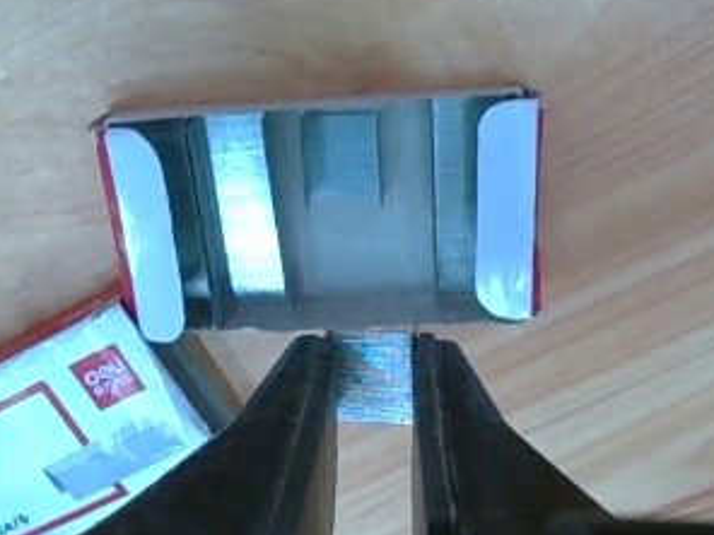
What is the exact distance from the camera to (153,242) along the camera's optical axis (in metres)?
0.169

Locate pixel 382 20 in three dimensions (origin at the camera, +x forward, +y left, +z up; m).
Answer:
(0.164, -0.004, 0.039)

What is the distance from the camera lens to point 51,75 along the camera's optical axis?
17.0 cm

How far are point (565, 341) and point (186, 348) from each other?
0.068m

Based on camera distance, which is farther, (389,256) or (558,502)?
(389,256)

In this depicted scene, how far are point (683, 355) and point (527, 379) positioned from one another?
28mm

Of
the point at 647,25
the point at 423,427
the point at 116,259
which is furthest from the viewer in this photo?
the point at 116,259

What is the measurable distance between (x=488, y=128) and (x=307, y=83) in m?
0.031

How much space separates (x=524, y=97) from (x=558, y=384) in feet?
0.188

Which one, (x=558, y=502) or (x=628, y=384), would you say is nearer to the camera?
(x=558, y=502)

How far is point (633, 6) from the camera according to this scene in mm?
162

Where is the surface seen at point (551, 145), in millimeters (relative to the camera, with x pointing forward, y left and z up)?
(171, -32, 20)

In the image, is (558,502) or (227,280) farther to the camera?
(227,280)

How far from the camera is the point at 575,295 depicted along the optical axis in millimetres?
182

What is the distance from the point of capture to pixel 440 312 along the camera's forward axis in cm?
17.8

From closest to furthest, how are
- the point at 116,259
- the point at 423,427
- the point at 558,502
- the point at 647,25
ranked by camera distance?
the point at 558,502
the point at 423,427
the point at 647,25
the point at 116,259

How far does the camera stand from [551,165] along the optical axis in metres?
0.172

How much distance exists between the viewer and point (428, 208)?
174mm

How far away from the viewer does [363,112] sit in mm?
168

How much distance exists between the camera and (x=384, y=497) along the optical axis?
202 mm

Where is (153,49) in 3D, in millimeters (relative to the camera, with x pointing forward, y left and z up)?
(167, 33, 35)

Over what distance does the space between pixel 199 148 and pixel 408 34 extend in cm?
3.8

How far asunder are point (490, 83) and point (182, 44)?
0.165 feet
